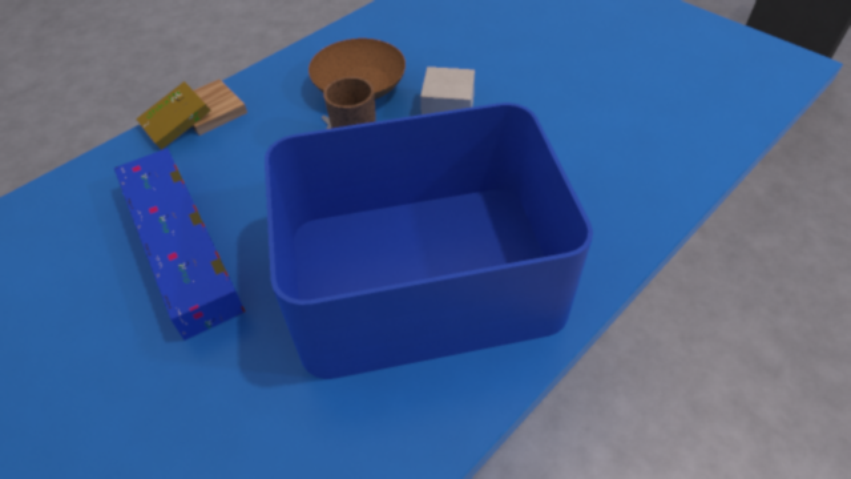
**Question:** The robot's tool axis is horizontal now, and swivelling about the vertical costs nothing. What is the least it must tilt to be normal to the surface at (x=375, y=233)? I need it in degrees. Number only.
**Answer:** 90

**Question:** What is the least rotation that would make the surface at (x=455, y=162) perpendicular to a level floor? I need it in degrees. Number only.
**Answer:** 0

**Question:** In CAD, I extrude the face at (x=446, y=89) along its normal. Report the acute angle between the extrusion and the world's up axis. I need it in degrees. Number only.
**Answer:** 0

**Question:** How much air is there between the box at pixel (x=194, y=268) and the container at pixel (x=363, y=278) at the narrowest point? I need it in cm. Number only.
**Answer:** 5.0

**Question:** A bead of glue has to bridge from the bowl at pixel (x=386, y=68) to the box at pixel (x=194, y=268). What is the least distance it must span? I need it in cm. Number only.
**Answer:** 20.0

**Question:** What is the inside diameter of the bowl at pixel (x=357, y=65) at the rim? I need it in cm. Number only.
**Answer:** 12.8

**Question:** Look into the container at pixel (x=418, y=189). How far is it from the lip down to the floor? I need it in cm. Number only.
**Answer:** 12.2

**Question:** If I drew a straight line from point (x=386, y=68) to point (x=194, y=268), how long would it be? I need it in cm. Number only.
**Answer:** 40.4

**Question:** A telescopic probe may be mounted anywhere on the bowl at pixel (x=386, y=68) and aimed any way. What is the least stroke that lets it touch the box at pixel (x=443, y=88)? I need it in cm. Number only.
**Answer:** 3.1

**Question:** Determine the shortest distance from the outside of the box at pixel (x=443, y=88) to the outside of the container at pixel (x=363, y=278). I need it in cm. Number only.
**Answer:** 11.0

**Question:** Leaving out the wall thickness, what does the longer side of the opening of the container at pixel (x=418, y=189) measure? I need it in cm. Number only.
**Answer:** 25.9

